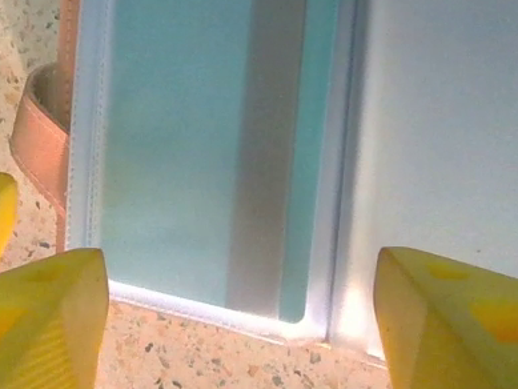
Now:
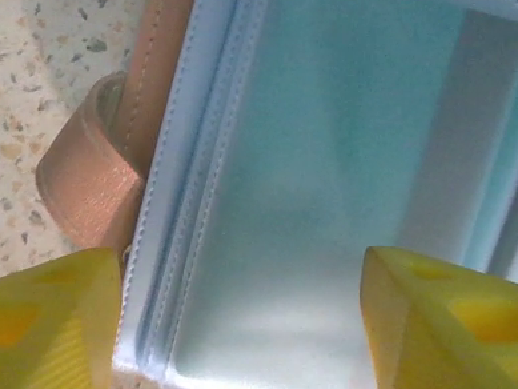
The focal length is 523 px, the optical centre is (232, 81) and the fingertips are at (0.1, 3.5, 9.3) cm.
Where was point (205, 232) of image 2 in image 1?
[103, 157]
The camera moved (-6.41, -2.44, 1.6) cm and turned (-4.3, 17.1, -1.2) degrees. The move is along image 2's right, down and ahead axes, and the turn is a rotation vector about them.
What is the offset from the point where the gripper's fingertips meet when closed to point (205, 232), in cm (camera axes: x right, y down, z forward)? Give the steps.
In image 1: (103, 157)
Lens distortion: small
Corrected for the turn = (103, 157) rotated by (4.3, -17.1, 1.2) degrees = (-81, 120)
Parallax in x = -81 − 205 = -286 px
Pixels from centre = -81 − 232 = -313 px
Depth = (focal length × move right − pixels from centre × move ahead) / parallax = (523 × (-6.41) − (-313) × 1.6) / (-286) = (-3352.43 − (-500.8)) / (-286) = -2851.63 / (-286) = 10.0 cm
Right of the camera = (x − centre x) × depth / focal length = (205 − 232) × 10.0 / 523 = -0.5 cm
Down from the camera = (y − centre y) × depth / focal length = (232 − 81) × 10.0 / 523 = 2.9 cm
From the fingertips = (right, down, depth) − fingertips = (-0.5, 2.9, 10.0) − (0.1, 3.5, 9.3) = (-0.6, -0.6, 0.7) cm
Is that point where the fingertips would close? maybe
